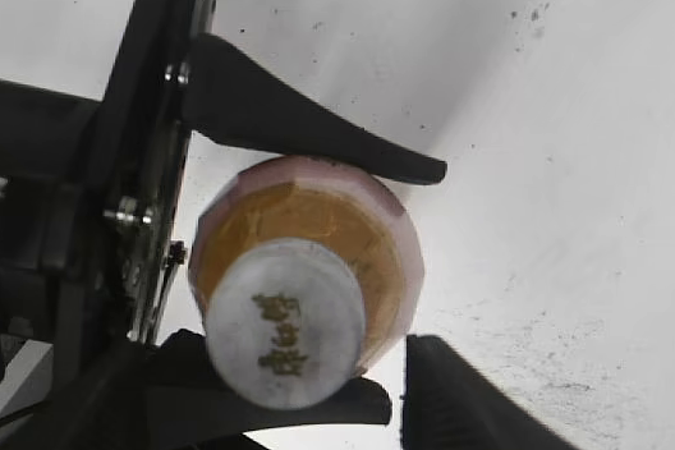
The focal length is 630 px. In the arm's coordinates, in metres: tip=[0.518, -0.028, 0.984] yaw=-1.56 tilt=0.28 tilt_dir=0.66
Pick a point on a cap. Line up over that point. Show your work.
Cap: at (281, 325)
Where the gripper would land: (275, 385)
Offset right in the picture ≈ 0.002 m
Offset up in the picture ≈ 0.015 m
Picture right, in the arm's axes = (cos(yaw), sin(yaw)) = (cos(-1.56), sin(-1.56)) = (0.011, -1.000)
Picture up, in the arm's axes = (-sin(yaw), cos(yaw)) = (1.000, 0.011)
Move = offset right × picture right + offset up × picture up = 0.002 × (0.011, -1.000) + 0.015 × (1.000, 0.011) = (0.015, -0.002) m
Target = tip + move = (0.518, -0.028) + (0.015, -0.002) = (0.533, -0.030) m
Length of the move = √(0.015² + (-0.002)²) = 0.015 m
Already lined up (within 0.02 m)? 0.015 < 0.02, so yes
